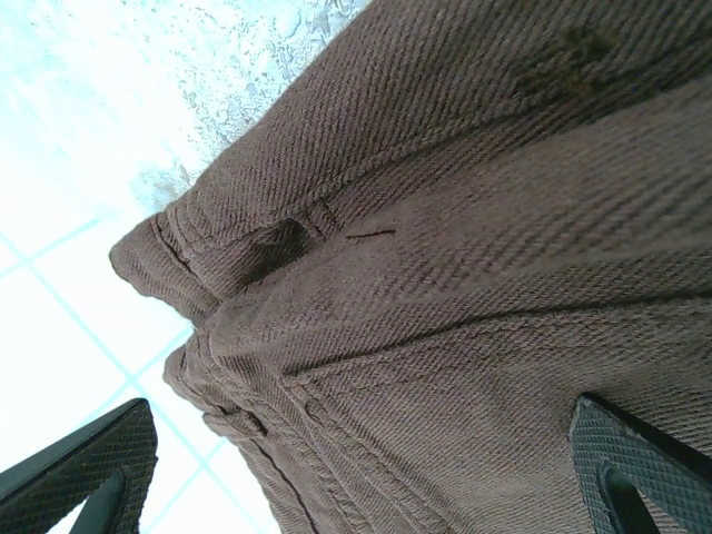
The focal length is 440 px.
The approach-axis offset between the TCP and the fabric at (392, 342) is 1.1 centimeters.
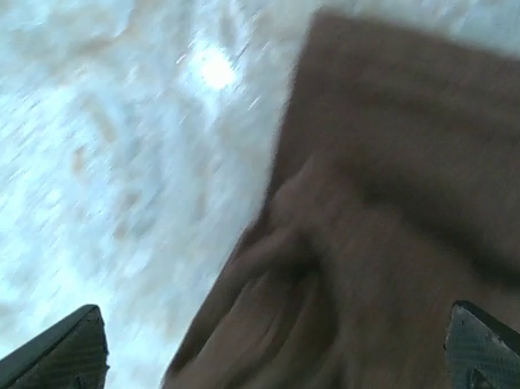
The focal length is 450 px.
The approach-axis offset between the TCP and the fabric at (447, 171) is 6.4 centimeters.
